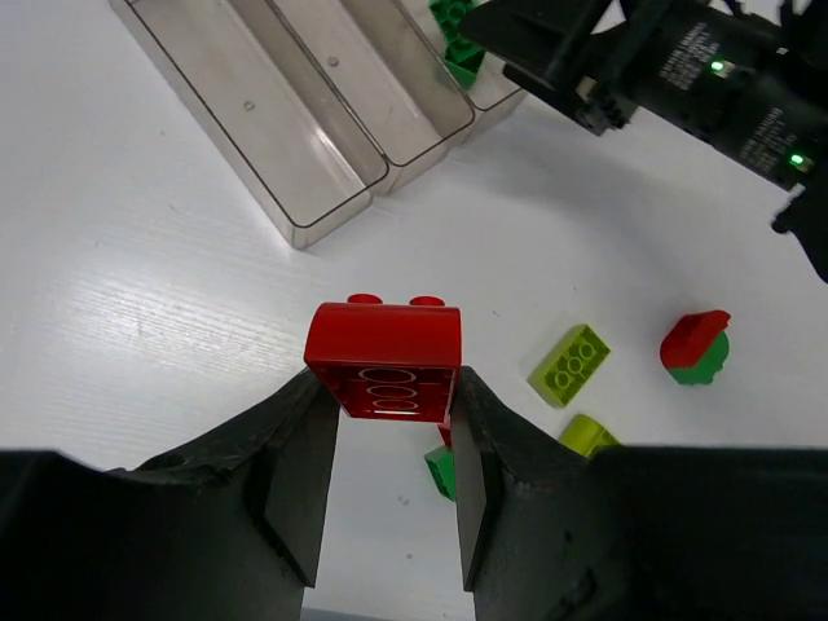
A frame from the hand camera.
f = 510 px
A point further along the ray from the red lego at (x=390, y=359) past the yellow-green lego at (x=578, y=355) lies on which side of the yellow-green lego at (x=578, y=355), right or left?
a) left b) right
b
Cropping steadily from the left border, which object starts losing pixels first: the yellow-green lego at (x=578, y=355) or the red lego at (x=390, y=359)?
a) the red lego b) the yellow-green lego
a
